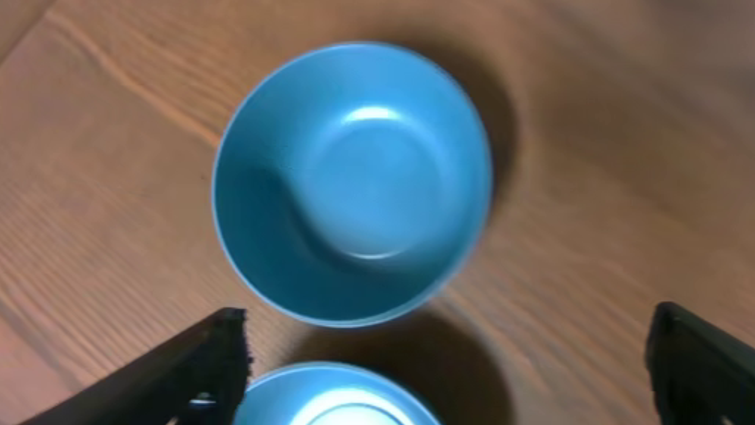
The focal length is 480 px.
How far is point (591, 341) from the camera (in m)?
0.304
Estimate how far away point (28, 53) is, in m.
0.399
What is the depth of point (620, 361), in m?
0.300
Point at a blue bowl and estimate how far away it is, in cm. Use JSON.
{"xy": [351, 174], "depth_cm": 34.4}
